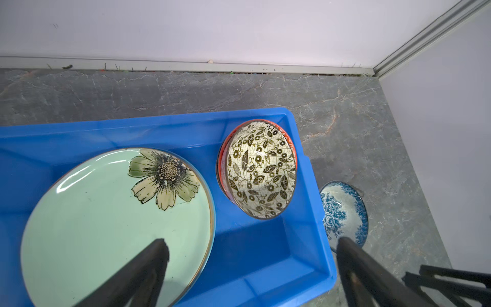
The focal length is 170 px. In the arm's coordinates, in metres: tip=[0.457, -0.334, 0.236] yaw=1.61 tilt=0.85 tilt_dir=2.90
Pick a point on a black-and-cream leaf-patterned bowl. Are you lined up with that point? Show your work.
Black-and-cream leaf-patterned bowl: pixel (261, 170)
Going straight down, the gripper lands at: (212, 230)
Error right in the picture ~ 0.071 m
Error up in the picture ~ 0.081 m
Picture right, in the arm's axes = (cos(yaw), sin(yaw)) = (cos(1.61), sin(1.61)) = (-0.039, 0.999)
Picture up, in the arm's axes = (-sin(yaw), cos(yaw)) = (-0.999, -0.039)
Move = error right * picture right + error up * picture up = 0.071 * (-0.039, 0.999) + 0.081 * (-0.999, -0.039) = (-0.084, 0.068) m
New position = tip + move = (0.457, -0.334) + (-0.084, 0.068) = (0.373, -0.266) m
Length of the move = sqrt((-0.084)**2 + 0.068**2) = 0.108 m
Lined up (within 0.02 m)? 0.108 >= 0.02, so no
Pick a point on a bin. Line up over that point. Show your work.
Bin: pixel (159, 124)
Going straight down, the gripper lands at: (212, 230)
Error right in the picture ~ -0.077 m
Error up in the picture ~ 0.118 m
Picture right, in the arm's axes = (cos(yaw), sin(yaw)) = (cos(1.61), sin(1.61)) = (-0.039, 0.999)
Picture up, in the arm's axes = (-sin(yaw), cos(yaw)) = (-0.999, -0.039)
Move = error right * picture right + error up * picture up = -0.077 * (-0.039, 0.999) + 0.118 * (-0.999, -0.039) = (-0.115, -0.082) m
New position = tip + move = (0.457, -0.334) + (-0.115, -0.082) = (0.342, -0.416) m
Length of the move = sqrt((-0.115)**2 + (-0.082)**2) = 0.141 m
Lined up already (within 0.02 m)? 0.141 >= 0.02, so no
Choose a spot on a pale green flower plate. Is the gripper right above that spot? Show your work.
Pale green flower plate: pixel (92, 226)
Going straight down, the gripper lands at: (212, 230)
Error right in the picture ~ -0.146 m
Error up in the picture ~ 0.008 m
Picture right, in the arm's axes = (cos(yaw), sin(yaw)) = (cos(1.61), sin(1.61)) = (-0.039, 0.999)
Picture up, in the arm's axes = (-sin(yaw), cos(yaw)) = (-0.999, -0.039)
Move = error right * picture right + error up * picture up = -0.146 * (-0.039, 0.999) + 0.008 * (-0.999, -0.039) = (-0.002, -0.146) m
New position = tip + move = (0.457, -0.334) + (-0.002, -0.146) = (0.455, -0.480) m
Length of the move = sqrt((-0.002)**2 + (-0.146)**2) = 0.146 m
Lined up (within 0.02 m)? 0.146 >= 0.02, so no
